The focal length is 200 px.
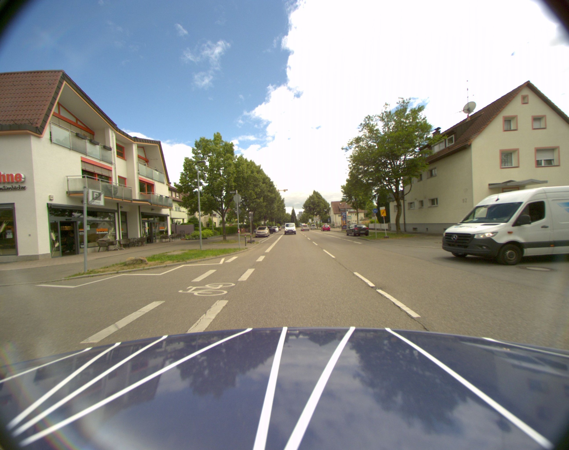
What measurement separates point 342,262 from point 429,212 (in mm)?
16645

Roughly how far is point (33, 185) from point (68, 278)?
24.0 feet

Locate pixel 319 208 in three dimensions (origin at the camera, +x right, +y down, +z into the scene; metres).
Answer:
(10.91, -6.08, 63.60)

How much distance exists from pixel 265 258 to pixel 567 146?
23.5 meters

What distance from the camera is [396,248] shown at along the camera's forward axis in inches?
496

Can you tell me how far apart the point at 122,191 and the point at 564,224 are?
23.1 m

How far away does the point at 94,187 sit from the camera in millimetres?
12705

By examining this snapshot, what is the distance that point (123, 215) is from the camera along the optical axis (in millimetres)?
17713

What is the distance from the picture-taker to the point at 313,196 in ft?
212

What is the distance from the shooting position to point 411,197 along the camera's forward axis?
22835mm

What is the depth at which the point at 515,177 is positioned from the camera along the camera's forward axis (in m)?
14.9

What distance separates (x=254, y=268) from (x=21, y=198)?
43.4 ft

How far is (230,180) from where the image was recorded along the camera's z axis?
17503mm

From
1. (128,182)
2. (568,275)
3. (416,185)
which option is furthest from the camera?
(416,185)

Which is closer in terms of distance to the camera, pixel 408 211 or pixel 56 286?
pixel 56 286

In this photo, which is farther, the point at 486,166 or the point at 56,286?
the point at 486,166

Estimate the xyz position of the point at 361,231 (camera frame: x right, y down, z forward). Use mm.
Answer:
(8830, 516, 23209)

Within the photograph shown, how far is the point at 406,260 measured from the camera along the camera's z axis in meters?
8.53

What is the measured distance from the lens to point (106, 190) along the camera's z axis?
44.7ft

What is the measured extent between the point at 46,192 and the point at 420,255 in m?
20.1

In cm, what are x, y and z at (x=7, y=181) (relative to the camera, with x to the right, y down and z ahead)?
(-1431, -234, 1029)

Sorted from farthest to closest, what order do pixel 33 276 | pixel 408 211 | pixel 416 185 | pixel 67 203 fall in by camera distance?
pixel 408 211 → pixel 416 185 → pixel 67 203 → pixel 33 276

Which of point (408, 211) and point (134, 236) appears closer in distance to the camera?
point (134, 236)
